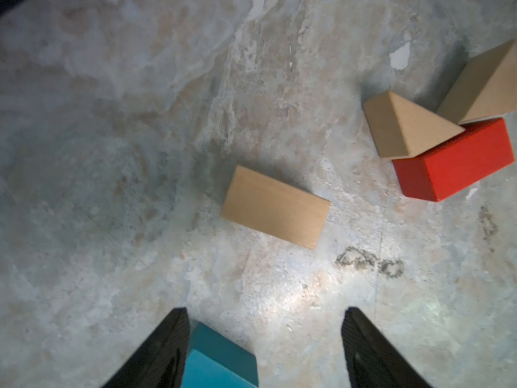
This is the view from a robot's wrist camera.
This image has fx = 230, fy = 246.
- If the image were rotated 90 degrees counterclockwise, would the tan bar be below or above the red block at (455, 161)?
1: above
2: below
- 2
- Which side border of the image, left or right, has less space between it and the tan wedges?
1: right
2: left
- 1
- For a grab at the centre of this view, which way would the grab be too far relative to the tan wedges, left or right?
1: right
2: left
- 2
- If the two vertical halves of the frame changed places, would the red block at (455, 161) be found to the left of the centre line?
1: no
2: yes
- 2
